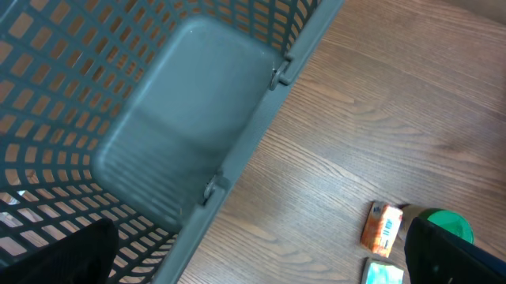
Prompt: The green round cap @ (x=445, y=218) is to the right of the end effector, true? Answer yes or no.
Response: Yes

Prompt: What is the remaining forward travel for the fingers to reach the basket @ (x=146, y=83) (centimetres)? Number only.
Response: 39.3

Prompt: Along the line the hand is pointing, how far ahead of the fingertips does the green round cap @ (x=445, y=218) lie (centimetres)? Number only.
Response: 19.8

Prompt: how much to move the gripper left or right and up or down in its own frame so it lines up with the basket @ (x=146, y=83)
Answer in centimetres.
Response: left by 19.5, then down by 3.5

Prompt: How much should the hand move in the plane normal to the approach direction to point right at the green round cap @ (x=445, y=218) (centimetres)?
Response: right by 26.3, then down by 17.4

